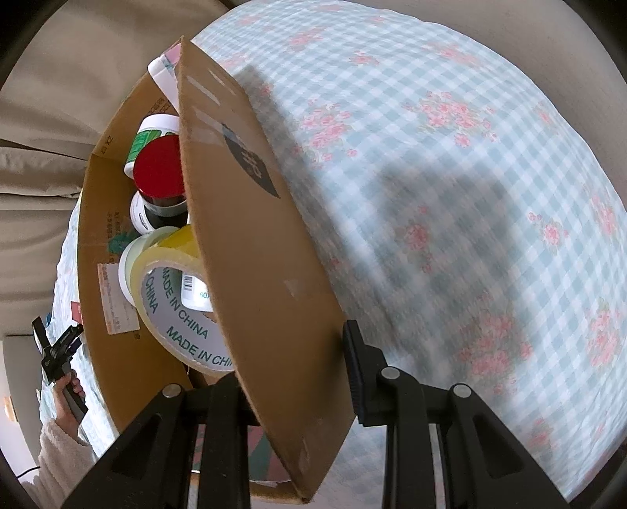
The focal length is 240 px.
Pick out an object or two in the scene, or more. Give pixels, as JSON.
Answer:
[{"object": "red-lidded jar", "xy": [159, 172]}, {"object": "cardboard box", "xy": [251, 251]}, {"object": "clear tape roll", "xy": [176, 298]}]

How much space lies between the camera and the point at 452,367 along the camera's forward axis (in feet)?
0.74

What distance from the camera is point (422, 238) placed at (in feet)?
0.83

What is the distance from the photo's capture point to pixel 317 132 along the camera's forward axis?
0.31m

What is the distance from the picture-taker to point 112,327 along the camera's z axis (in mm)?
266

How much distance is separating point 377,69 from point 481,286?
0.35 m

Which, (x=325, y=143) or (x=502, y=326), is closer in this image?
(x=502, y=326)

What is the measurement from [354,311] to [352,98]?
304 millimetres

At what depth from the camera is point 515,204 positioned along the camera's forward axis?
210 millimetres

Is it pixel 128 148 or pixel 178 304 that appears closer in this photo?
pixel 178 304

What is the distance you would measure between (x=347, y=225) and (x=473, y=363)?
223mm

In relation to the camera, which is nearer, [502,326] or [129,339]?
[502,326]

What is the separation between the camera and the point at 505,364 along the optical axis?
20.0cm

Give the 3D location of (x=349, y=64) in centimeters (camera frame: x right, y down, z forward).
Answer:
(6.1, -34.2, 30.1)

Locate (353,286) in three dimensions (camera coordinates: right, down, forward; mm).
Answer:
(46, 22, 279)

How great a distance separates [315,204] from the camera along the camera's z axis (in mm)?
304

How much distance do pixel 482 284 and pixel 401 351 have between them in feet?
0.40

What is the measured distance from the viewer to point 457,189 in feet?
0.78
